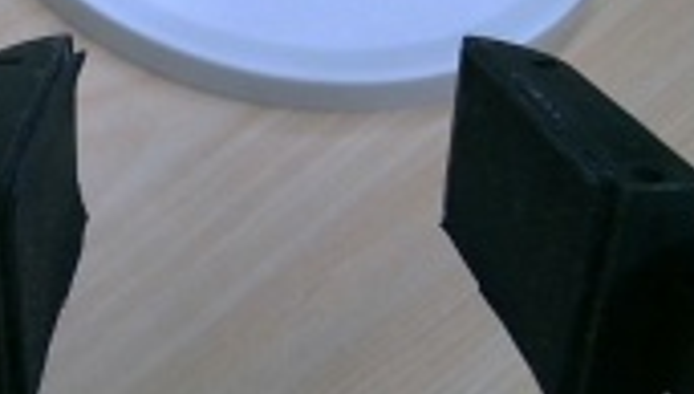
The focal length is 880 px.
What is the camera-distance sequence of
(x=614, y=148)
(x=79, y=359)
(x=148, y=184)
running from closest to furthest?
(x=614, y=148), (x=79, y=359), (x=148, y=184)

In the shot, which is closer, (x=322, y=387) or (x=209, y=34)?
(x=322, y=387)

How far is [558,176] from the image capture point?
89mm

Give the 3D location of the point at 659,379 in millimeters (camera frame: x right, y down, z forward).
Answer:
(29, 17, 91)

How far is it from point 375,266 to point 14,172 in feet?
0.489

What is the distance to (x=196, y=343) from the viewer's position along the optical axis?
0.199 m

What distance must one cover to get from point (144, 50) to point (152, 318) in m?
0.073

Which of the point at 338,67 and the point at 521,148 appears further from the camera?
the point at 338,67

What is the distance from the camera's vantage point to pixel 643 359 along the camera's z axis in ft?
0.294

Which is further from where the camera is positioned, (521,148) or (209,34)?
(209,34)

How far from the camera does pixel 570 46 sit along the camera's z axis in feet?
0.894

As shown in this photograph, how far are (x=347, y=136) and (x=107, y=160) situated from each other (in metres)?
0.064

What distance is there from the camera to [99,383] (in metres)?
0.189

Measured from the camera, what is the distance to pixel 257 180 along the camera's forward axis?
8.80 inches

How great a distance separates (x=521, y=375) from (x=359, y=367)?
1.50 inches

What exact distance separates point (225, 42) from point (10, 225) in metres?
0.159

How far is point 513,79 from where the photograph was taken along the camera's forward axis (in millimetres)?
101

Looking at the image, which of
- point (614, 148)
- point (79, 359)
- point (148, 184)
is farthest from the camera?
point (148, 184)

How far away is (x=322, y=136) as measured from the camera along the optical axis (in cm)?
23.5

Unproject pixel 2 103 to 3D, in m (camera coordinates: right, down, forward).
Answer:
(-0.036, -0.010, 0.088)

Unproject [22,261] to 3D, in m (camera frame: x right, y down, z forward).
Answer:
(-0.030, 0.006, 0.078)

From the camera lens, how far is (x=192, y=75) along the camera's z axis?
0.229 meters

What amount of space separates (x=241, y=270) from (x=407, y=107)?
0.226 feet
